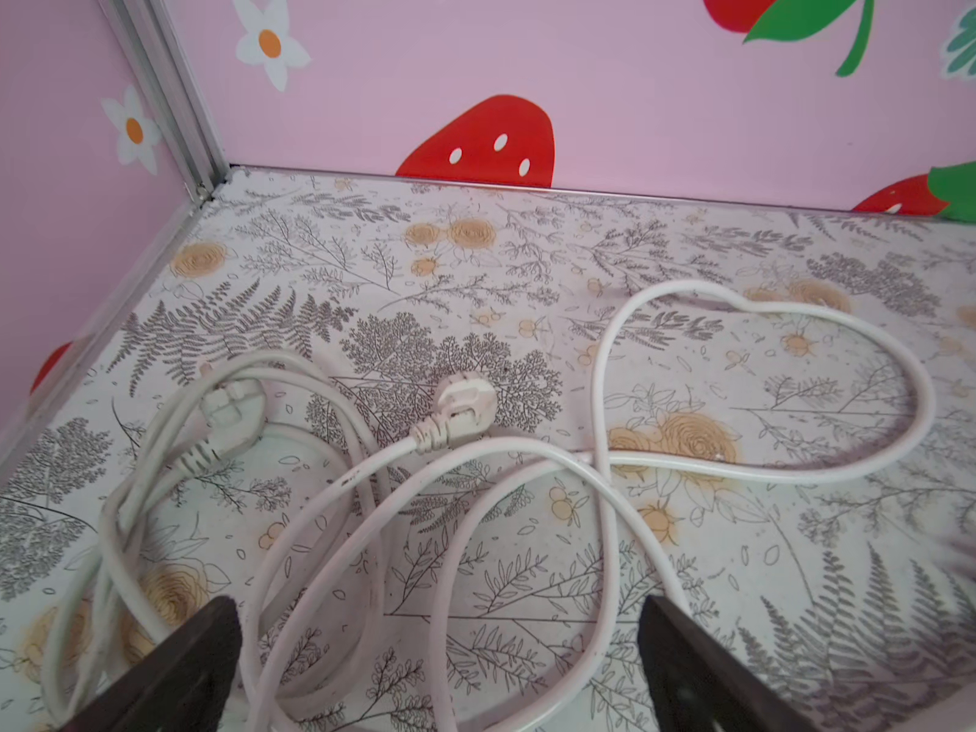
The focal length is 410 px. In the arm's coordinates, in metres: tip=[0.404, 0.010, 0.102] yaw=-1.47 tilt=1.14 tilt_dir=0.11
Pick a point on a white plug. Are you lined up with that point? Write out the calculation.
White plug: at (461, 420)
Spot straight below the gripper: (447, 658)
Error right in the image: about 0.007 m
Error up in the image: about 0.088 m
Image right, in the arm's axes = (cos(yaw), sin(yaw)) = (cos(-1.47), sin(-1.47)) = (0.101, -0.995)
Image up, in the arm's axes = (-sin(yaw), cos(yaw)) = (0.995, 0.101)
Move = error right * image right + error up * image up = 0.007 * (0.101, -0.995) + 0.088 * (0.995, 0.101) = (0.088, 0.002) m
Goal = tip + move = (0.404, 0.010) + (0.088, 0.002) = (0.492, 0.012) m
Distance to move = sqrt(0.088^2 + 0.002^2) = 0.088 m
Lined up (within 0.02 m)? 0.088 >= 0.02, so no
